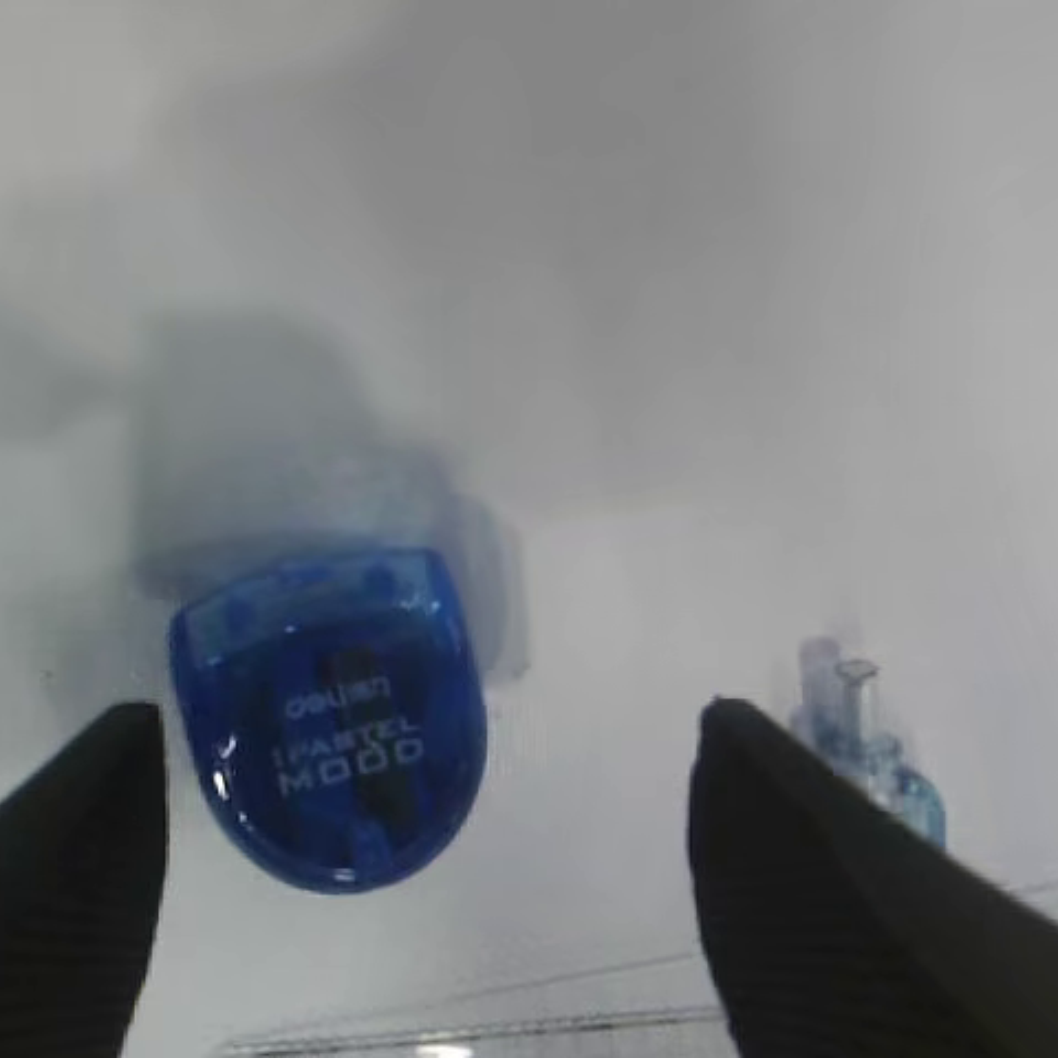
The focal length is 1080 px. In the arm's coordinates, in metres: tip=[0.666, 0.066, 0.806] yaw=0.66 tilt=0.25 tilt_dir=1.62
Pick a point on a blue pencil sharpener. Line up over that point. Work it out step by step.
Blue pencil sharpener: at (333, 752)
Where the gripper would land: (421, 746)
Gap right in the image: about -0.011 m
Gap up in the image: about -0.001 m
Image right, in the arm's axes = (cos(yaw), sin(yaw)) = (cos(0.66), sin(0.66)) = (0.790, 0.613)
Image up, in the arm's axes = (-sin(yaw), cos(yaw)) = (-0.613, 0.790)
Move = gap right * image right + gap up * image up = -0.011 * (0.790, 0.613) + (-0.001) * (-0.613, 0.790) = (-0.008, -0.008) m
New position = tip + move = (0.666, 0.066) + (-0.008, -0.008) = (0.658, 0.058) m
Distance to move = sqrt((-0.008)^2 + (-0.008)^2) = 0.011 m
Lined up to begin with (within 0.02 m)? 0.011 < 0.02, so yes
